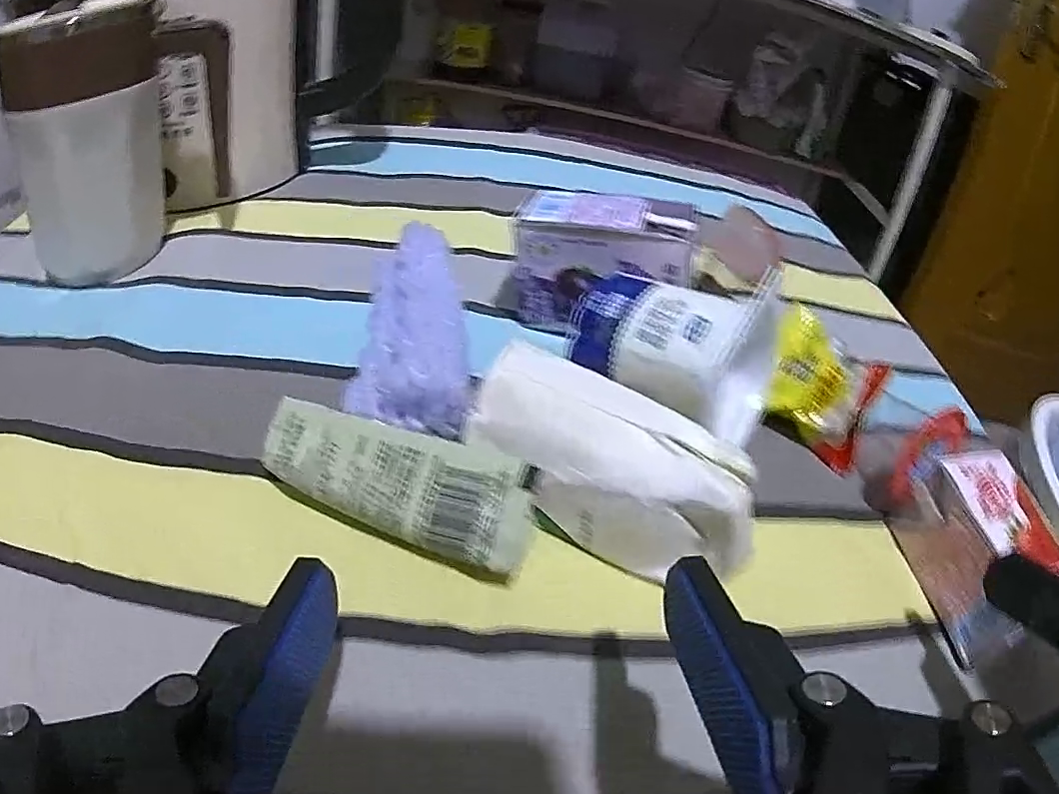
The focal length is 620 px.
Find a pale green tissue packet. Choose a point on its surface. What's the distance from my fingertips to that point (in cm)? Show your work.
Where the fingertips would meet: pixel (503, 565), depth ≈ 13.1 cm
Pale green tissue packet: pixel (459, 502), depth ≈ 16.4 cm
Ahead = object depth − fingertip depth = 16.4 − 13.1 = 3.3 cm
Right of the fingertips ≈ -1.2 cm
Down from the fingertips ≈ -0.9 cm
Distance = √(ahead² + right² + down²) = √(3.3² + (-1.2)² + (-0.9)²) = 3.6 cm
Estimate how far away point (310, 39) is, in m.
0.322
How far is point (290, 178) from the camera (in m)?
0.360
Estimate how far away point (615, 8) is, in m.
0.997
